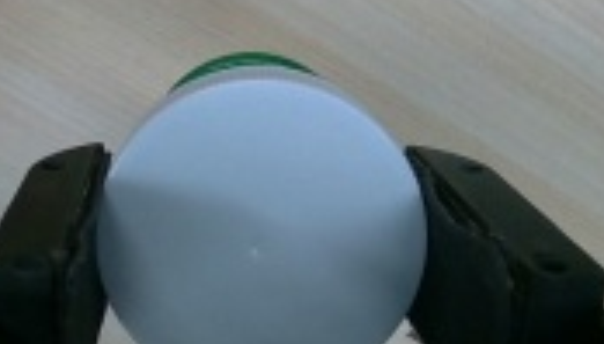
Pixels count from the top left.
- point (x=595, y=26) camera depth: 20 cm
- white-capped bottle position in the image: (x=258, y=238)
- camera depth of point (x=112, y=39): 19 cm
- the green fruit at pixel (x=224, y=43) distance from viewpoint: green fruit not found
